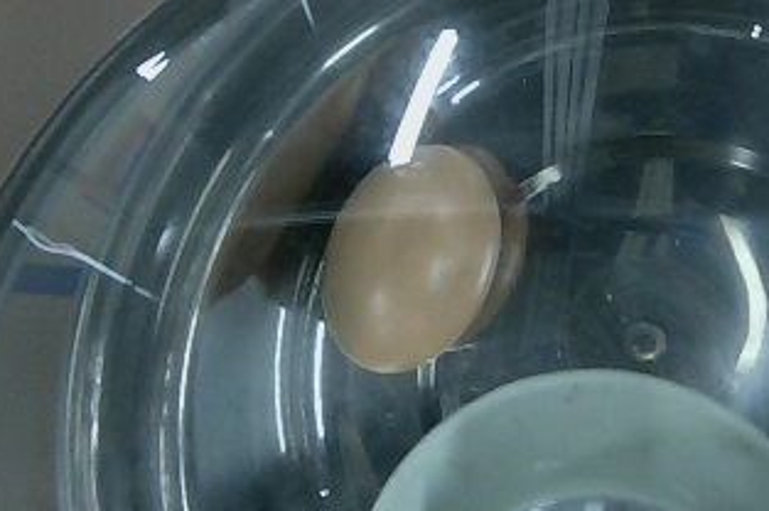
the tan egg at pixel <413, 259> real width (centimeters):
4.7
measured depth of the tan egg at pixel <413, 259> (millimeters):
283
